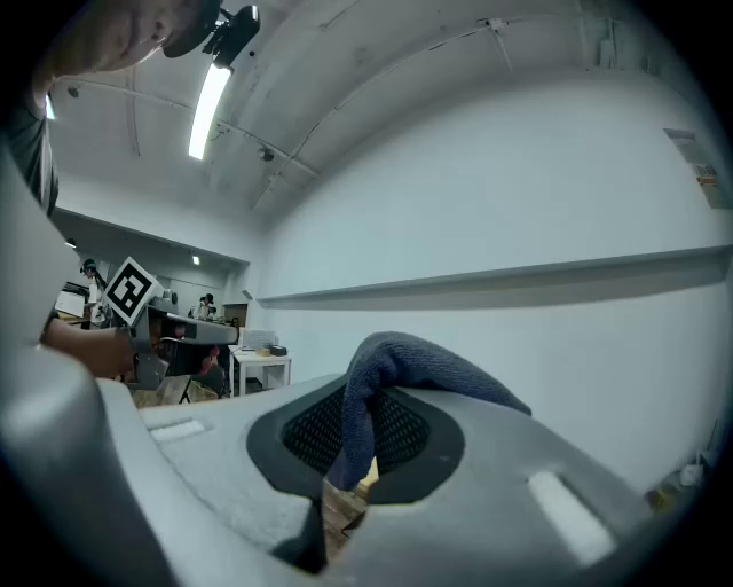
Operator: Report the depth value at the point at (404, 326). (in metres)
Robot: The point at (404, 326) is at a depth of 1.069 m.
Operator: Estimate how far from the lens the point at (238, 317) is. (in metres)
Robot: Looking through the camera, the point at (238, 317) is about 3.782 m away.
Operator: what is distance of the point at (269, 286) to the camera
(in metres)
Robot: From the lens, the point at (269, 286) is about 2.307 m away.
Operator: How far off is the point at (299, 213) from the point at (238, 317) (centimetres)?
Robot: The point at (299, 213) lies at a distance from the point at (238, 317) of about 329.8 cm.
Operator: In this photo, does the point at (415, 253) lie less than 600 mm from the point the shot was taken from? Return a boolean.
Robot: False
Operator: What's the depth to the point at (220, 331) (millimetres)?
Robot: The camera sees the point at (220, 331) at a depth of 196 mm.
